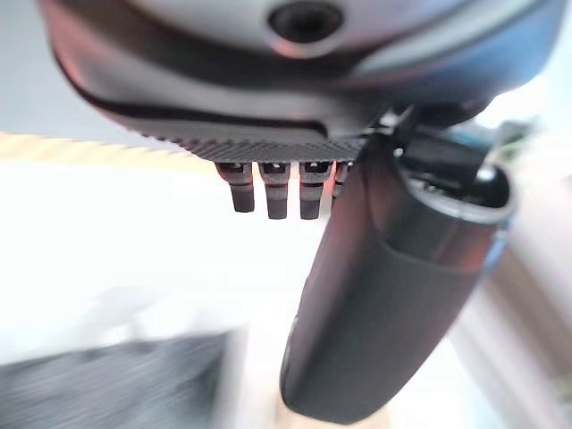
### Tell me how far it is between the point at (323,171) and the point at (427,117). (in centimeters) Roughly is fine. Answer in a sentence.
As the crow flies, the point at (323,171) to the point at (427,117) is 8 cm.

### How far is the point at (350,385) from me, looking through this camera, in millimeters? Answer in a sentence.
In camera coordinates, the point at (350,385) has a depth of 80 mm.

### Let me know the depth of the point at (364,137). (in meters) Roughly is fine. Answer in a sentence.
The camera sees the point at (364,137) at a depth of 0.06 m.

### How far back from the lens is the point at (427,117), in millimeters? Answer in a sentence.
In this image, the depth of the point at (427,117) is roughly 54 mm.

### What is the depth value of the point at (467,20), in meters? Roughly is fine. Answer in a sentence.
The camera is separated from the point at (467,20) by 0.04 m.

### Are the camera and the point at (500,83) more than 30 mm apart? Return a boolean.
True

